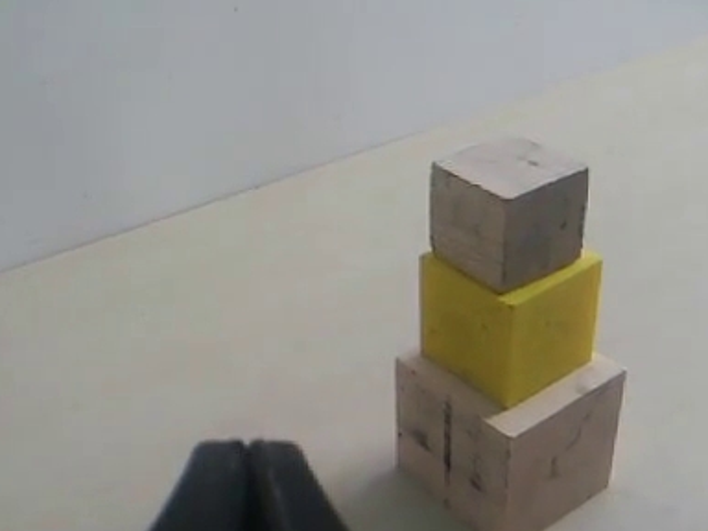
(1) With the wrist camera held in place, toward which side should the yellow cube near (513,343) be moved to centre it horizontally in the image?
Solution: left
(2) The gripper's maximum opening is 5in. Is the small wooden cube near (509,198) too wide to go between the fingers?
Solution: No.
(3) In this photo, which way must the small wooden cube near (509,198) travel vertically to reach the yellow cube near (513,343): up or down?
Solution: down
